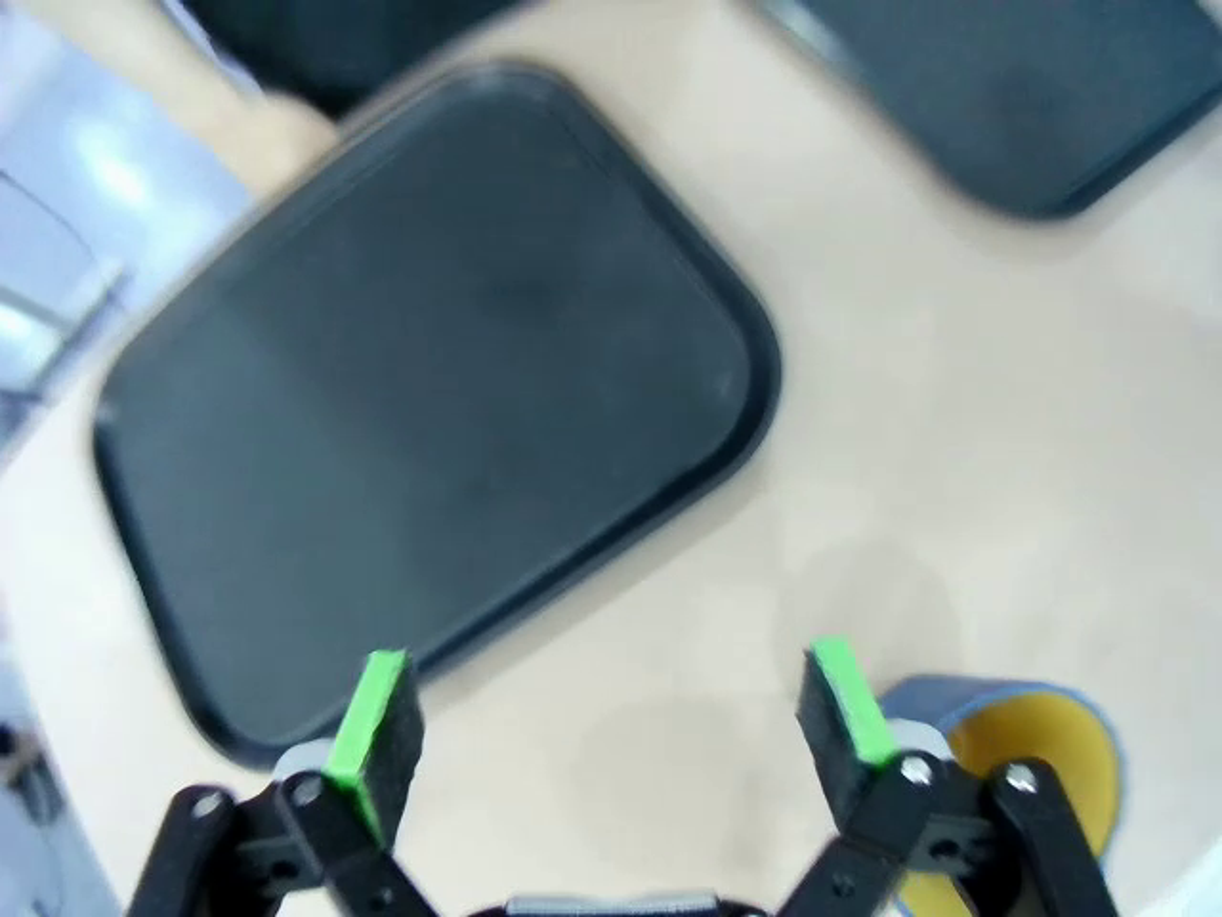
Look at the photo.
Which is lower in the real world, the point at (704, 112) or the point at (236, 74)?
The point at (704, 112)
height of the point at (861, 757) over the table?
182 mm
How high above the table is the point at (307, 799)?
204 mm
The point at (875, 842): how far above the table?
202 mm
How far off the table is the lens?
292 mm
